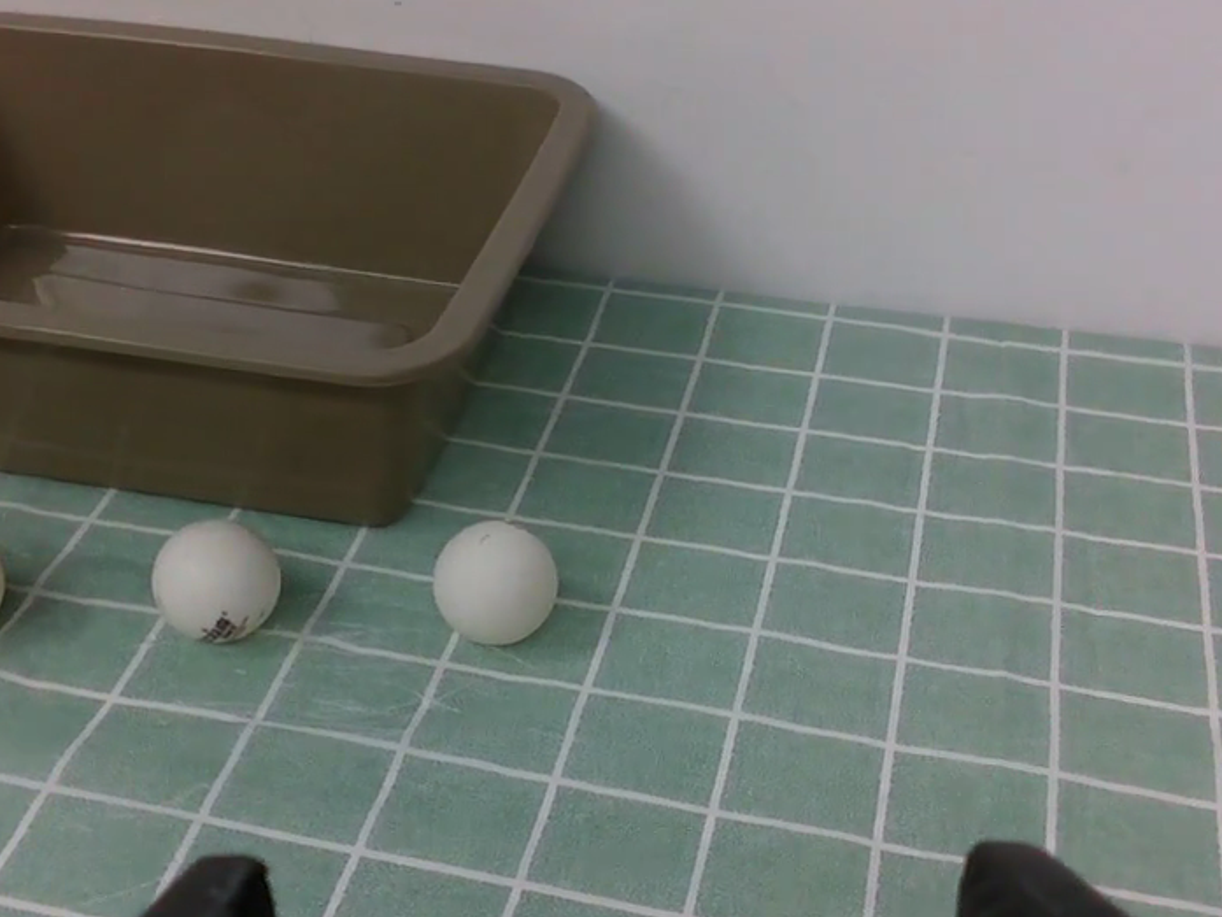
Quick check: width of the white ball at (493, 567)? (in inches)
1.5 inches
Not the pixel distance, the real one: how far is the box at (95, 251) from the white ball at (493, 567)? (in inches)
12.5 inches
